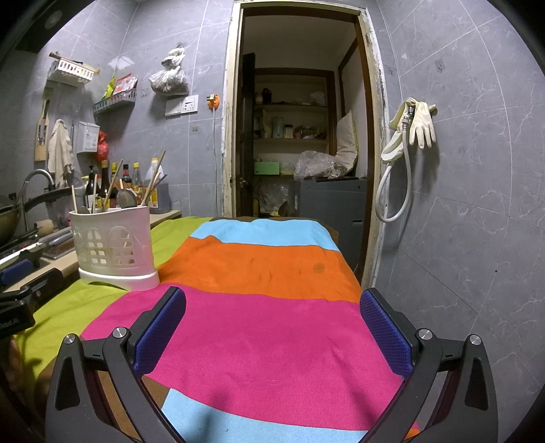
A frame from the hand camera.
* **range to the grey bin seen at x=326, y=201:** 1.3 metres.
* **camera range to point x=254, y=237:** 0.5 metres.
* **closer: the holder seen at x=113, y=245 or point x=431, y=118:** The holder seen at x=113, y=245.
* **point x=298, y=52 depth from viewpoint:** 1.6 metres.
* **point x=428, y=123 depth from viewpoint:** 0.5 metres.
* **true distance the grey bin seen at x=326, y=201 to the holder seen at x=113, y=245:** 1.2 metres.
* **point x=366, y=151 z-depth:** 1.4 metres.
